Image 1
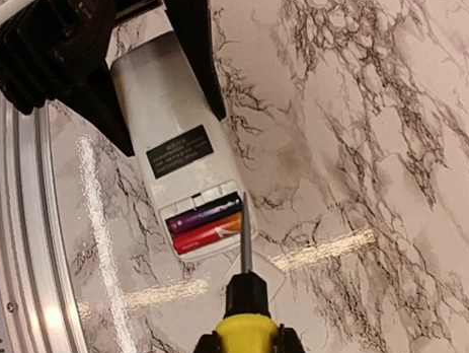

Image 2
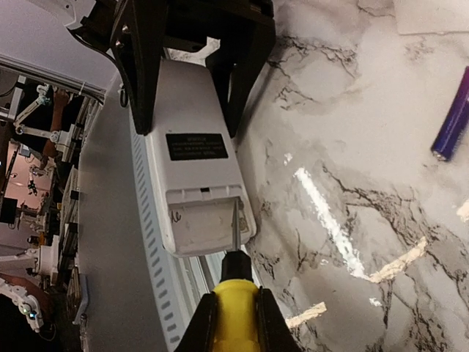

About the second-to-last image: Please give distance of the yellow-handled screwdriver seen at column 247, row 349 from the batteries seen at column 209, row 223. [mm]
114 mm

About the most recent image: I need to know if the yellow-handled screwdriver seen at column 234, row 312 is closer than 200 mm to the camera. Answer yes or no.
yes

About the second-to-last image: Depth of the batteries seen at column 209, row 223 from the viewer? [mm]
193 mm

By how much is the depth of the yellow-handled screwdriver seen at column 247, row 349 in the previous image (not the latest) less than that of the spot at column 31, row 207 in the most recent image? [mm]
2598 mm

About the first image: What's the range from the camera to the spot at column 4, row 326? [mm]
288 mm

